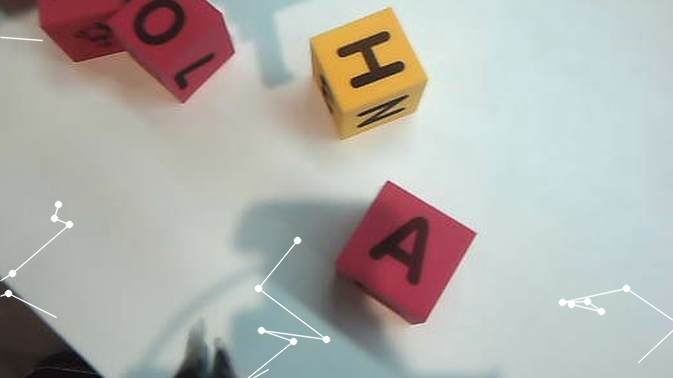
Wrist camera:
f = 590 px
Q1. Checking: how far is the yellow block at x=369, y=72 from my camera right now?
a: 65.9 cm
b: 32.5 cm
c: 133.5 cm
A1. b

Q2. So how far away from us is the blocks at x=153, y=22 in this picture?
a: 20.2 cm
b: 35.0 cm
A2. b

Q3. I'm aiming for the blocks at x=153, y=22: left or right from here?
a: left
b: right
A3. a

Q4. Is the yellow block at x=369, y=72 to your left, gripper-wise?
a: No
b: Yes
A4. a

